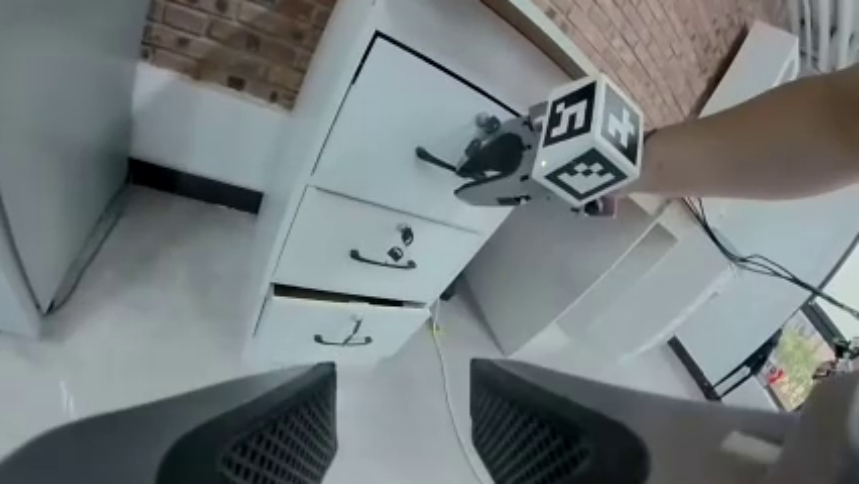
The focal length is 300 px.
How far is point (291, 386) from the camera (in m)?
0.08
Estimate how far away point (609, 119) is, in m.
0.20
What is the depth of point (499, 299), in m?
1.09
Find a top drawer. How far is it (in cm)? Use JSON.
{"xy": [402, 105], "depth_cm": 32.0}
